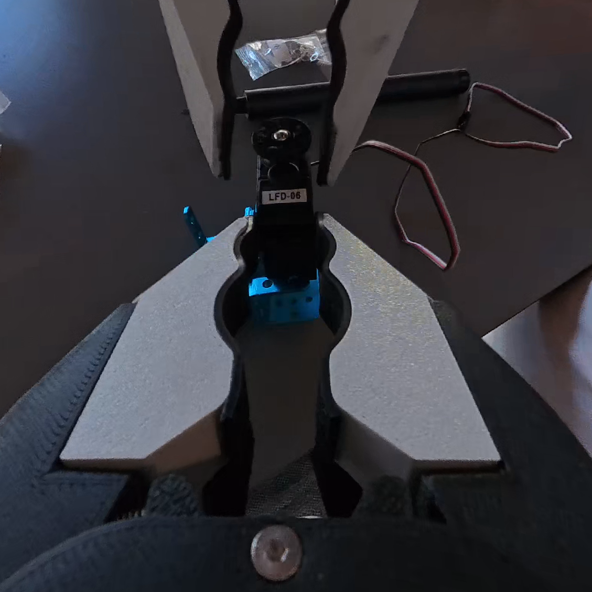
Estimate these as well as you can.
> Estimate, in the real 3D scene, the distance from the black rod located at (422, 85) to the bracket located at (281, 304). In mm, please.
Approx. 199 mm.
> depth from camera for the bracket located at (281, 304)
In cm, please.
Approx. 16.3 cm.
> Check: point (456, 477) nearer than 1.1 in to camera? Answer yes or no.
No.
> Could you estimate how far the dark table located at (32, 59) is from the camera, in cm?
Approx. 25.7 cm.
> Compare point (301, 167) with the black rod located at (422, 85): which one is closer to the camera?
Point (301, 167).
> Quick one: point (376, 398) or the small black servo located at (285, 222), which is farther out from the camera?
The small black servo located at (285, 222).
